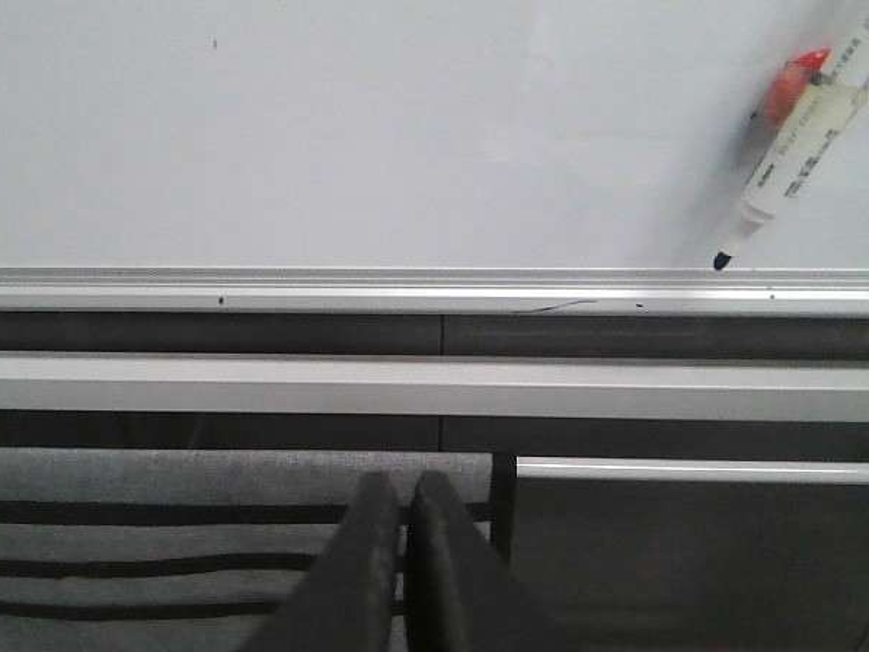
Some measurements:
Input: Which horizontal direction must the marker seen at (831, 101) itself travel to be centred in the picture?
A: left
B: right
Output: A
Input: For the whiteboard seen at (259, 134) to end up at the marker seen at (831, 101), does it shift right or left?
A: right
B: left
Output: A
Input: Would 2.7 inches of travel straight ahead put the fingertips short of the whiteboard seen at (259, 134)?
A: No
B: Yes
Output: B
